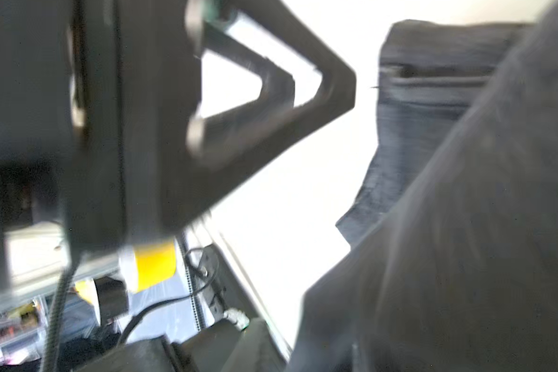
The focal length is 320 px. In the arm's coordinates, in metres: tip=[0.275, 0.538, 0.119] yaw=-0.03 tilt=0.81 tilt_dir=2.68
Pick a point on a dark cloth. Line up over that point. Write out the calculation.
Dark cloth: at (439, 62)
Spot straight below the gripper: (437, 232)
Offset right in the image ~ -0.001 m
Offset up in the image ~ 0.082 m
Image right, in the arm's axes = (cos(yaw), sin(yaw)) = (cos(-0.03), sin(-0.03)) = (1.000, -0.030)
Image up, in the arm's axes = (-sin(yaw), cos(yaw)) = (0.030, 1.000)
Move = offset right * image right + offset up * image up = -0.001 * (1.000, -0.030) + 0.082 * (0.030, 1.000) = (0.001, 0.082) m
Goal = tip + move = (0.275, 0.538) + (0.001, 0.082) = (0.276, 0.620) m
Length of the move = sqrt(0.001**2 + 0.082**2) = 0.082 m
Already lined up (within 0.02 m)? 0.082 >= 0.02, so no
